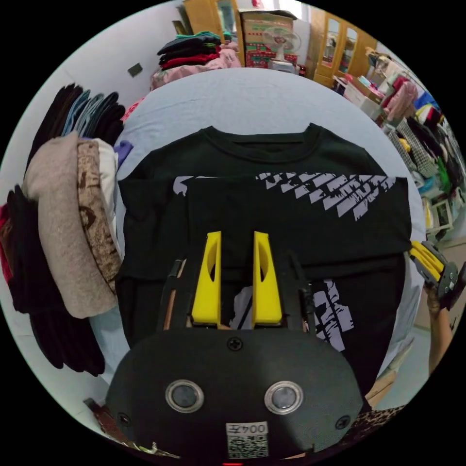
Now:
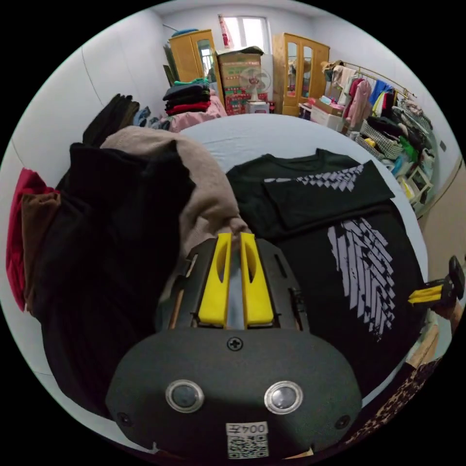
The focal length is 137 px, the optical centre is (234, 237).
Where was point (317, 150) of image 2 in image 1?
[310, 126]
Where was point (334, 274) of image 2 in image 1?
hidden
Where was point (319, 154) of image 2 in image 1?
[310, 133]
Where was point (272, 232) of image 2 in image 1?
[146, 273]
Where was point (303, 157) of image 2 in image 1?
[276, 134]
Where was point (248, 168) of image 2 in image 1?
[167, 155]
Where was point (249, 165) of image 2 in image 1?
[171, 149]
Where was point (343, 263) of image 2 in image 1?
hidden
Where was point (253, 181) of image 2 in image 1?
[161, 180]
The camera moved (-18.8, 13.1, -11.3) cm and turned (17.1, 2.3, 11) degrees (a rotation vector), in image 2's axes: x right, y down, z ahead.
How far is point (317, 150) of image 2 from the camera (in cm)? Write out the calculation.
In image 1: (310, 126)
Lens distortion: too large to triangulate
Estimated depth ~ 36.7 cm
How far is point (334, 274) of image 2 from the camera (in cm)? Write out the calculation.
In image 1: hidden, so can't triangulate
Estimated depth ~ 22.1 cm
